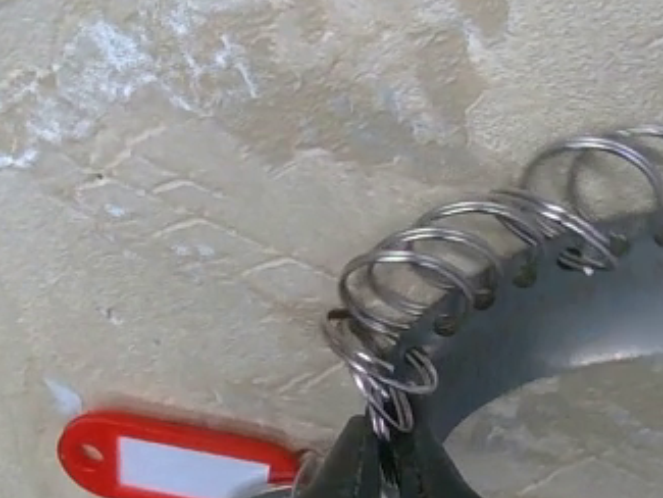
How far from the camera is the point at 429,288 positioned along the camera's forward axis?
0.14 m

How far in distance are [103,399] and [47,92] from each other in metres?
0.06

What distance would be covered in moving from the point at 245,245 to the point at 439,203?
1.36 inches

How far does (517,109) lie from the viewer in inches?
5.11

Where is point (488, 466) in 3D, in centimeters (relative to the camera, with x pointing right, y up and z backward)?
(3.1, -4.2, -15.2)

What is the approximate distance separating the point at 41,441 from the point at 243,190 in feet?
0.23

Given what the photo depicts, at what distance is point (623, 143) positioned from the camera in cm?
12.9

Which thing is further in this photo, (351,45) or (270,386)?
(270,386)

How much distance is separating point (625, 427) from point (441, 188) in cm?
5.8

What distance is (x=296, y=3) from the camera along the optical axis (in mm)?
129

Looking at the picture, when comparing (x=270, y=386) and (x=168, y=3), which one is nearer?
(x=168, y=3)

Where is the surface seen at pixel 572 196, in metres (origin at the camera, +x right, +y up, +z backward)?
(0.040, 0.009, -0.133)

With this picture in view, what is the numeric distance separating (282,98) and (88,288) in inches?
1.98

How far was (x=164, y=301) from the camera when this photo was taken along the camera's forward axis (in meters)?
0.15

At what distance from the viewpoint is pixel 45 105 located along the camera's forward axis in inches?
5.47

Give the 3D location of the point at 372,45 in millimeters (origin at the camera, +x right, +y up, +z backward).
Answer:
(7, 31, -130)

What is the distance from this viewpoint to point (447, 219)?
0.14 metres

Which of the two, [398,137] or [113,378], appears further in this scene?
[113,378]

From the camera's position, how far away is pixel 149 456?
0.513 feet

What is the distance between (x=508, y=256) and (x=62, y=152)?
7.7 centimetres

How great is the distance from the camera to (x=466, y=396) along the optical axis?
0.14 metres
